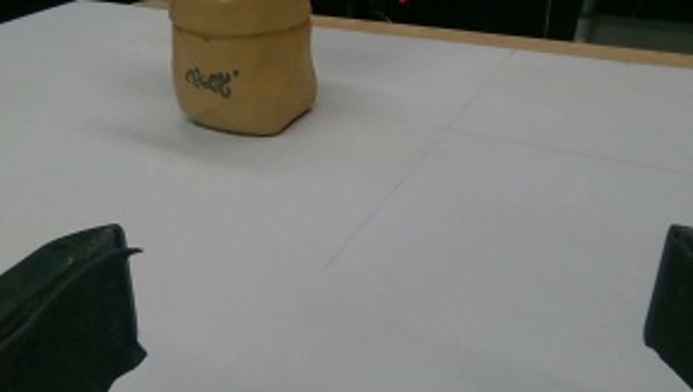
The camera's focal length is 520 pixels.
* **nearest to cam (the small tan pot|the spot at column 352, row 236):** spot at column 352, row 236
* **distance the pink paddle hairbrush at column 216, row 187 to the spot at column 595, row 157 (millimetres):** not visible
